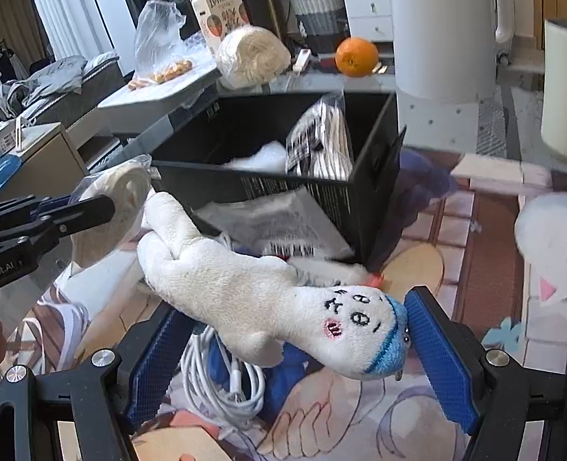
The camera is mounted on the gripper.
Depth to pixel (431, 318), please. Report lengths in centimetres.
9.2
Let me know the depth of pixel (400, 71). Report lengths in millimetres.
385
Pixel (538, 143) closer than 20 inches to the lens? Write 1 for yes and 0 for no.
1
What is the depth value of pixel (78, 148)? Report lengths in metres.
1.640
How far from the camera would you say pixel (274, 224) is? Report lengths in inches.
7.5
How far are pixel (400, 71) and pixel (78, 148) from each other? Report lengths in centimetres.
186.7
